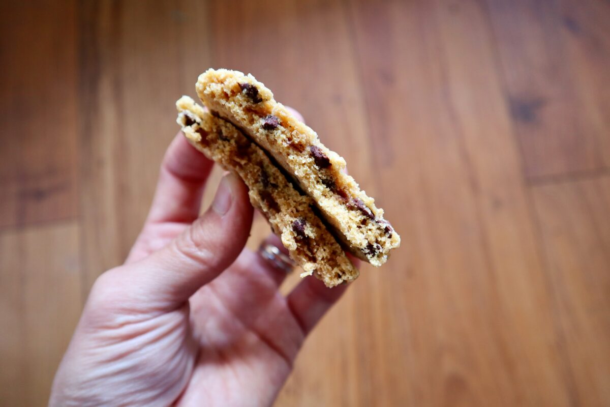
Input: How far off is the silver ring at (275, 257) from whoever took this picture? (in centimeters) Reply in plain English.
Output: From where the picture was taken, the silver ring at (275, 257) is about 25.0 centimeters away.
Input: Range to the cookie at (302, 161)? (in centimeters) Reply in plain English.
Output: From the viewpoint of this photo, the cookie at (302, 161) is 17.1 centimeters away.
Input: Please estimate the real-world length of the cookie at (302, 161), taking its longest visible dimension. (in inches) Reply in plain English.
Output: The actual length of the cookie at (302, 161) is close to 2.9 inches.
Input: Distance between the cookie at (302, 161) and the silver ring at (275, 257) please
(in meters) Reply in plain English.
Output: As the crow flies, the cookie at (302, 161) to the silver ring at (275, 257) is 0.088 meters.
